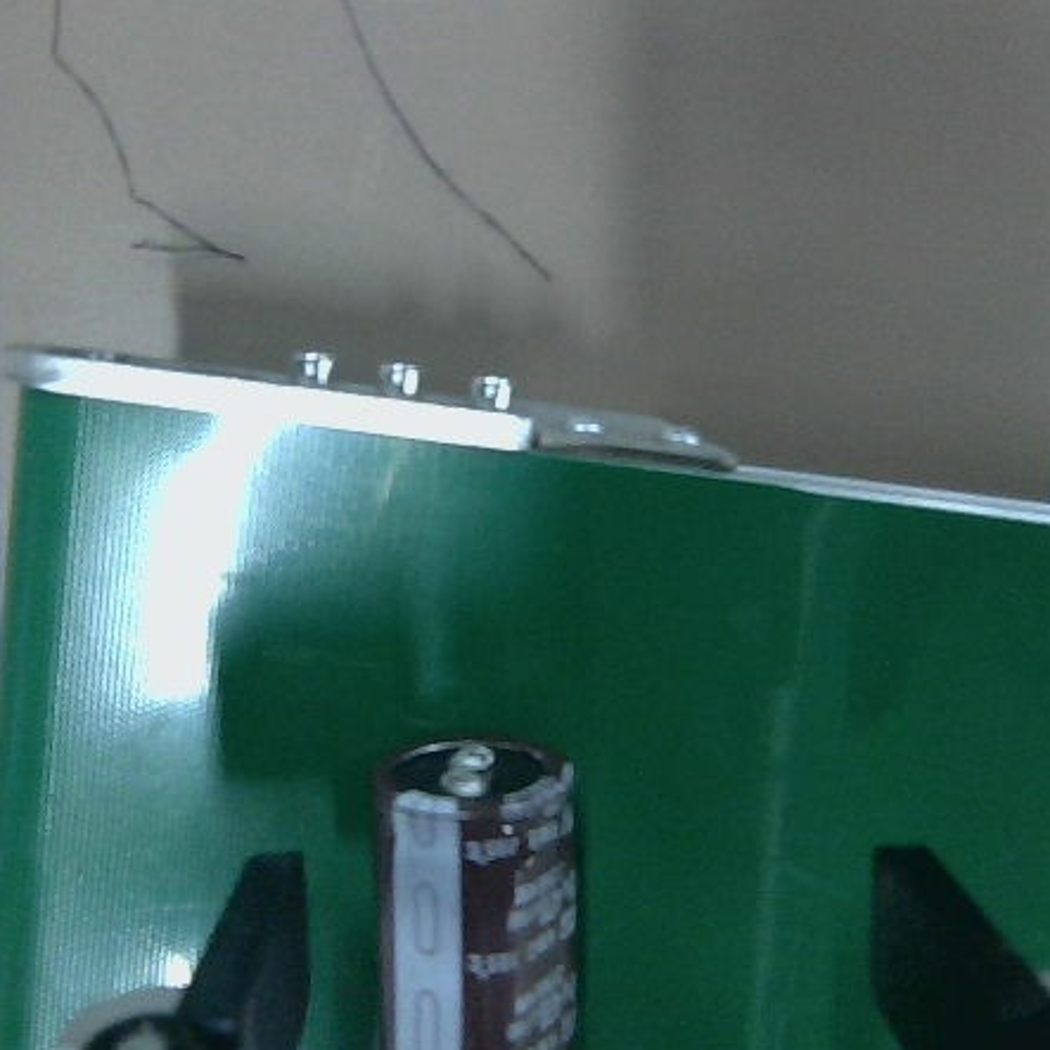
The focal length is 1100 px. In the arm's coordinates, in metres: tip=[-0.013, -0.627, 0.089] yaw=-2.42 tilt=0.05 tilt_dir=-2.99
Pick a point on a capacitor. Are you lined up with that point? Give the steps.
Capacitor: pixel (482, 894)
Spot straight below the gripper: (579, 877)
Error right in the picture ≈ -0.015 m
Error up in the picture ≈ 0.000 m
Picture right, in the arm's axes = (cos(yaw), sin(yaw)) = (cos(-2.42), sin(-2.42)) = (-0.751, -0.661)
Picture up, in the arm's axes = (-sin(yaw), cos(yaw)) = (0.661, -0.751)
Move = error right · picture right + error up · picture up = -0.015 · (-0.751, -0.661) + 0.000 · (0.661, -0.751) = (0.011, 0.010) m
New position = tip + move = (-0.013, -0.627) + (0.011, 0.010) = (-0.002, -0.617) m
Distance to move = √(0.011² + 0.010²) = 0.015 m
Lined up (within 0.02 m)? 0.015 < 0.02, so yes
